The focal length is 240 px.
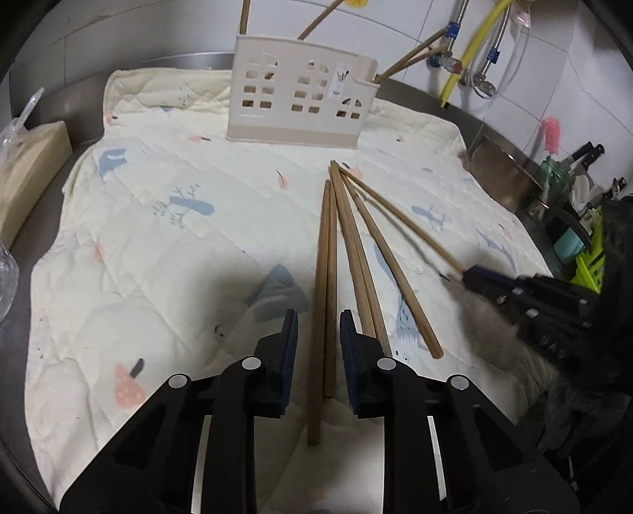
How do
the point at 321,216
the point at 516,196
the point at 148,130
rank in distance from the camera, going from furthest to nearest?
the point at 516,196
the point at 148,130
the point at 321,216

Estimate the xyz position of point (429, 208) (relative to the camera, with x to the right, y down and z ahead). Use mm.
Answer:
(139, -60, 281)

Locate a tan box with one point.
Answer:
(28, 174)

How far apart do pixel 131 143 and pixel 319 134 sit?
256 mm

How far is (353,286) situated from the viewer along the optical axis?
0.579 feet

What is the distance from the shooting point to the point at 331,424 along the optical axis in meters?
0.112

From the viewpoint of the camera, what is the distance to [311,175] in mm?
263

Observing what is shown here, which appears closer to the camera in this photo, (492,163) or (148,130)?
(148,130)

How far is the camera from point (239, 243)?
17.8 centimetres

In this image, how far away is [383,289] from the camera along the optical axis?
7.13 inches

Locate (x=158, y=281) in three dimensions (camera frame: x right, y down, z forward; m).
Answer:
(-0.109, 0.018, 0.139)

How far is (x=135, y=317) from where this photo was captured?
0.118m

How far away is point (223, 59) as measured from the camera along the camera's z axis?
0.829 ft

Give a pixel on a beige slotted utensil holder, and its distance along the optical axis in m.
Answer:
(297, 95), 0.249 m

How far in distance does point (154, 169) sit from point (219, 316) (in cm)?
19.0

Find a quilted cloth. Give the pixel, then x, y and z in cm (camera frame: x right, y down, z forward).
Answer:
[158,222], at (-13.3, -2.8, 16.9)

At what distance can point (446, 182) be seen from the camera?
1.171 feet

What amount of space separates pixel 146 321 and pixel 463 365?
0.224 metres

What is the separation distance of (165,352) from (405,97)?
1.783 ft

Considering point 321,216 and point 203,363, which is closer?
point 203,363
